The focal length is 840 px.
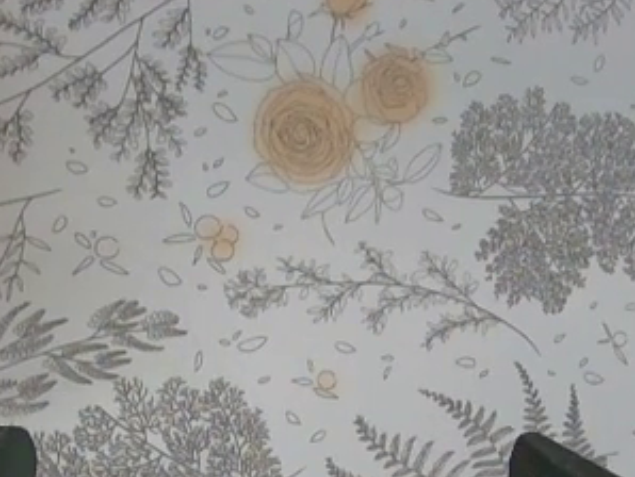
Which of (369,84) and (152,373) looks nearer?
(152,373)

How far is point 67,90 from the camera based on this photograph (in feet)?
0.960

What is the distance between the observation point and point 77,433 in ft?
0.926

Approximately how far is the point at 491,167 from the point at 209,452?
15.8cm

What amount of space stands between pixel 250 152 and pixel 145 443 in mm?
112

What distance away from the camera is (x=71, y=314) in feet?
0.937

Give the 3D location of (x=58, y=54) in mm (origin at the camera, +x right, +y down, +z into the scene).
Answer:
(-89, -63, 293)

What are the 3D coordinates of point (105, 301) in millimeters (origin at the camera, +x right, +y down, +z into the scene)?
(-74, 22, 290)

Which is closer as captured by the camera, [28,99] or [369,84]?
[28,99]

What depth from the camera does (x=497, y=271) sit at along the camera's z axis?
340 millimetres

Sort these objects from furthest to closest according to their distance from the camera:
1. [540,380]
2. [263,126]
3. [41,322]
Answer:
[540,380] → [263,126] → [41,322]

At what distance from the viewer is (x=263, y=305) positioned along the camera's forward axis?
1.010 feet

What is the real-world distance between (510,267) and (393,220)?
0.177 feet

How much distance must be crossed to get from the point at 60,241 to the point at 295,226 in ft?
0.279

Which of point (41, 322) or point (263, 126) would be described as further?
point (263, 126)

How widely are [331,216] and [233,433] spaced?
0.089 m

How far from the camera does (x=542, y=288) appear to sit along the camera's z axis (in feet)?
1.134

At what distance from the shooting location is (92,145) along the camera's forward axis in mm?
294

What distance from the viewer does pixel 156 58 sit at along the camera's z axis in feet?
0.996

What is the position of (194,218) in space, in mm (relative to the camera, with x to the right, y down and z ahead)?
(-44, -7, 303)

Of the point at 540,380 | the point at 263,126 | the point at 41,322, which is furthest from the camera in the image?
the point at 540,380

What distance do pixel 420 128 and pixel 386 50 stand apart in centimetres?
3.2

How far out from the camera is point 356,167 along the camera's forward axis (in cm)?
32.4
